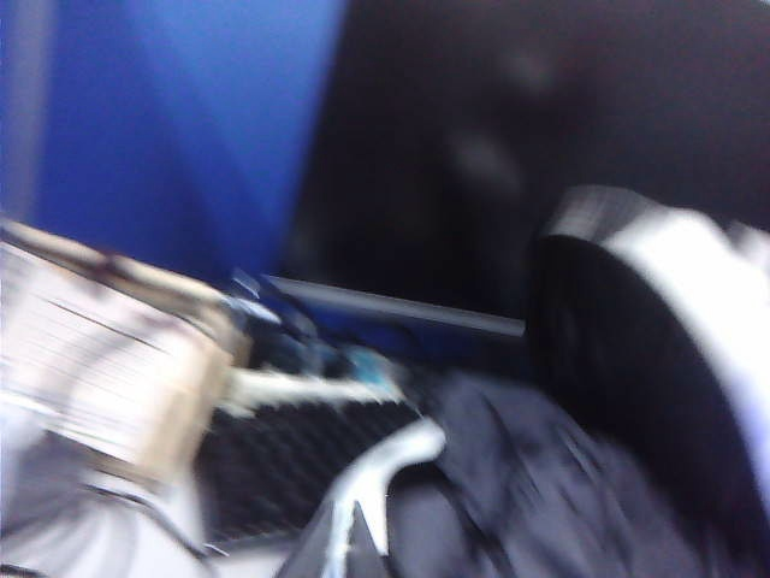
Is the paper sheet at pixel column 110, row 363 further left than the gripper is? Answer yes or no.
Yes.
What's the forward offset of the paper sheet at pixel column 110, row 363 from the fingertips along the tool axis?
~0.266 meters.
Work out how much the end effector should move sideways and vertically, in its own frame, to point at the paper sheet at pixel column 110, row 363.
0.206 meters to the left; 0.167 meters down.
